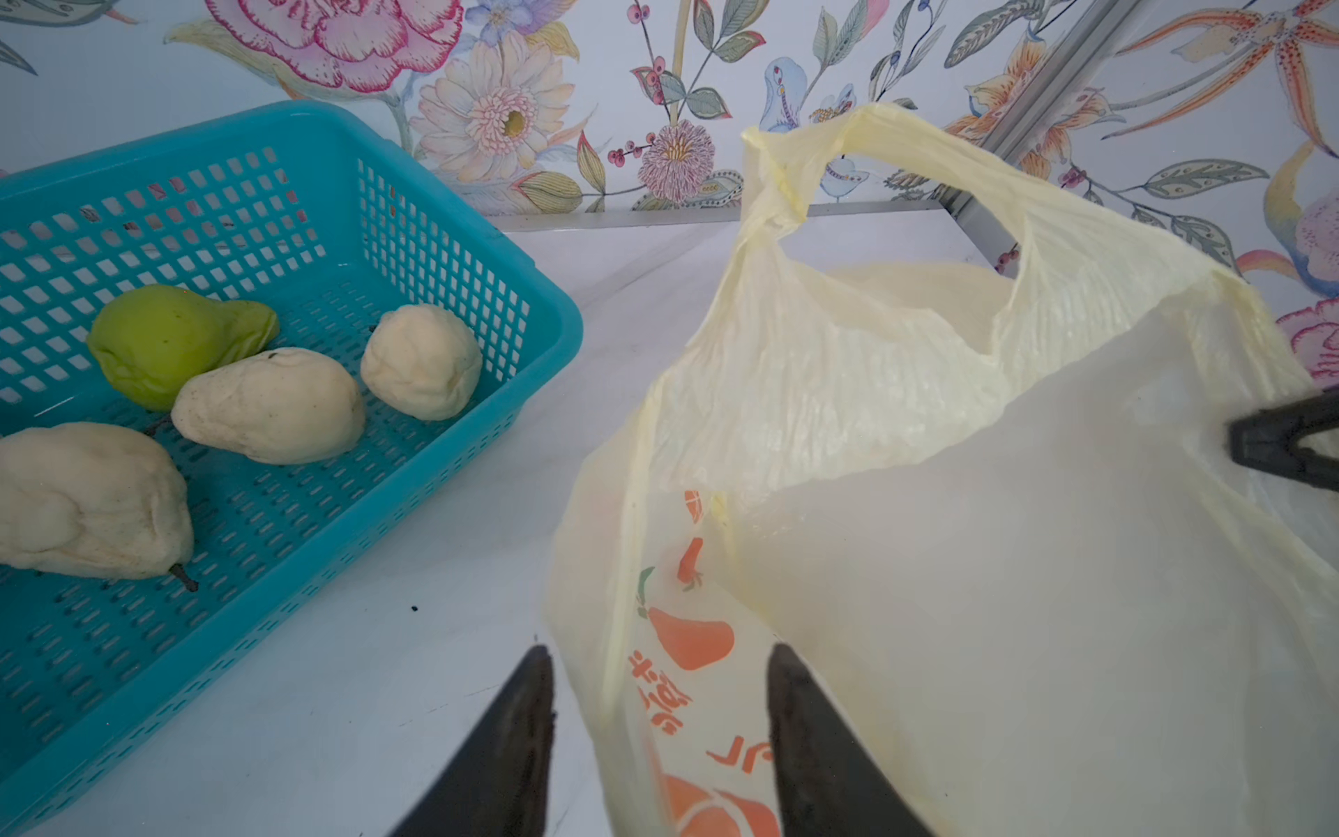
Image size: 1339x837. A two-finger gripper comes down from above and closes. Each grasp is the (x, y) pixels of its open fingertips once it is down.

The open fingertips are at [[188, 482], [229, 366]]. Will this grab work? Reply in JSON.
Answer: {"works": false, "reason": "blocked"}

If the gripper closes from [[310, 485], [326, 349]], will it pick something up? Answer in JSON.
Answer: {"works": true}

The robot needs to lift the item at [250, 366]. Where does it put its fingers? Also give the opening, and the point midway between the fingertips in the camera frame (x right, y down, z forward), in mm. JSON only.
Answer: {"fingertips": [[215, 473], [337, 356]], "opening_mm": 86, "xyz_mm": [-224, 1, 276]}

